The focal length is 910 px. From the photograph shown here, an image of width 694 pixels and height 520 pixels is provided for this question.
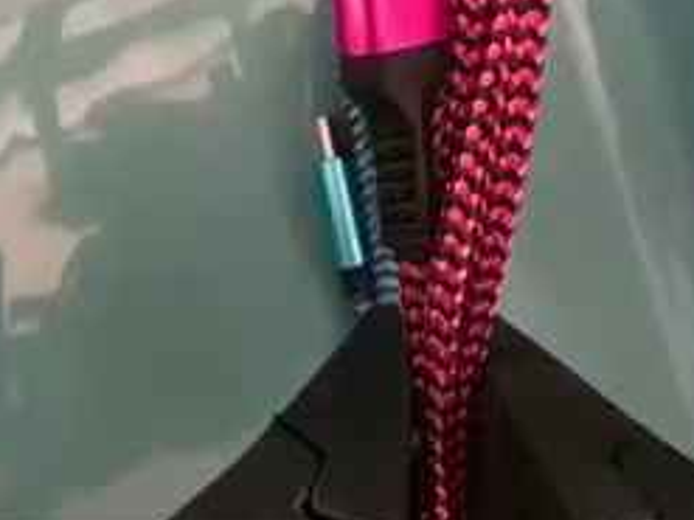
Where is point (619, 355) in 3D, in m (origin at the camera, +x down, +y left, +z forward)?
(0.018, -0.051, 0.174)

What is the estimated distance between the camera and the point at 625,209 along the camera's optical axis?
0.560 feet

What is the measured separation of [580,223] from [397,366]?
92mm

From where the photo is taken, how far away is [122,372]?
153mm

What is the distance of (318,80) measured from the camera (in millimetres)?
156

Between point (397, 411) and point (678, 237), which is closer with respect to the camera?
point (397, 411)

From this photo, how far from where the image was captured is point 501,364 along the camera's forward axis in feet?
0.286

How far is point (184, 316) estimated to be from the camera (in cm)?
15.5

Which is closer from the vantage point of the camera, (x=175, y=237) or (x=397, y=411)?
(x=397, y=411)

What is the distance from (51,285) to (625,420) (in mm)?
102

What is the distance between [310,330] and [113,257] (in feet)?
0.117

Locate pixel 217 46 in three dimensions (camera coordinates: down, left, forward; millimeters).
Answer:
(-36, 22, 151)

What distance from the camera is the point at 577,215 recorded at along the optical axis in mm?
169

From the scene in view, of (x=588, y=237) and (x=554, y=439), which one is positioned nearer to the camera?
(x=554, y=439)

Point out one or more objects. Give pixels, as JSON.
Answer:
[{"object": "red braided USB cable", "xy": [453, 99]}]

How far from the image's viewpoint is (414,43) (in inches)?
3.29

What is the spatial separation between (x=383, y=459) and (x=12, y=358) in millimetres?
98

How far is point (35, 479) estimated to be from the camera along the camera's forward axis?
152 mm
